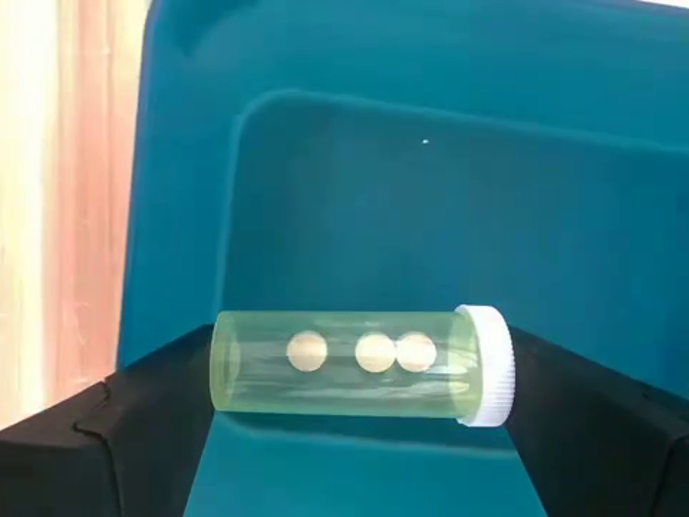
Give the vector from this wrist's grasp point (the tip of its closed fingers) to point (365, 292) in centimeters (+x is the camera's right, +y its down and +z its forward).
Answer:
(0.4, -0.8, 4.3)

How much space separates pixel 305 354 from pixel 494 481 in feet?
0.351

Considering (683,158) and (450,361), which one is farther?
(683,158)

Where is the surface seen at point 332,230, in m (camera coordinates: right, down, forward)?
(-0.004, -0.009, 0.149)

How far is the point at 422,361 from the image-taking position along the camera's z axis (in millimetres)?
96

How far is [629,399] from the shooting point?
0.230 ft

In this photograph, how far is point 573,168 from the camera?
0.157m

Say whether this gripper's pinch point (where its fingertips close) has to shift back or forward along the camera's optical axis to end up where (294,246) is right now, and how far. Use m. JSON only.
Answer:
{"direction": "forward", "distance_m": 0.039}

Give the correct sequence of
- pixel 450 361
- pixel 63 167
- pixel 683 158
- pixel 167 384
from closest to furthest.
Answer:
pixel 167 384 → pixel 450 361 → pixel 63 167 → pixel 683 158

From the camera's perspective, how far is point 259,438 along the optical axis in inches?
6.02

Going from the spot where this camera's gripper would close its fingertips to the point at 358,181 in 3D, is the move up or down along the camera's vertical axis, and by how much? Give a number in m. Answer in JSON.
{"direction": "up", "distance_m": 0.043}

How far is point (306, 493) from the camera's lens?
0.156 metres

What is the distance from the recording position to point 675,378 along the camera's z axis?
0.552ft

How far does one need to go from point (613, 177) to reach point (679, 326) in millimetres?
57

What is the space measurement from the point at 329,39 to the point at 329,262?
68 mm

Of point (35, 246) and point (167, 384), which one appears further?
point (35, 246)

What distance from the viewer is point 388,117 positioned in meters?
0.148

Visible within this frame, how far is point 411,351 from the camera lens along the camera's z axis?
0.314 ft

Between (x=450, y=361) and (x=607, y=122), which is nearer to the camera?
(x=450, y=361)

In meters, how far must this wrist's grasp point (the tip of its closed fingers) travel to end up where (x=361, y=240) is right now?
0.048

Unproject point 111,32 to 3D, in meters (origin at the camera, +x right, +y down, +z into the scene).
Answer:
(-0.071, -0.069, 0.136)

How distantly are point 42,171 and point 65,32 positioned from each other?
0.043m

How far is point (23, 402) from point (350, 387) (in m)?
0.117

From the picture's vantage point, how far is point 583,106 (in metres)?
0.154

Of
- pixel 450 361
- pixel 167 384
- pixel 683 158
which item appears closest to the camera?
pixel 167 384

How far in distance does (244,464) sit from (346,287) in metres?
0.068

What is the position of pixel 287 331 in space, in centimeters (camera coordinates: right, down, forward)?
(-1.2, 1.5, 9.8)
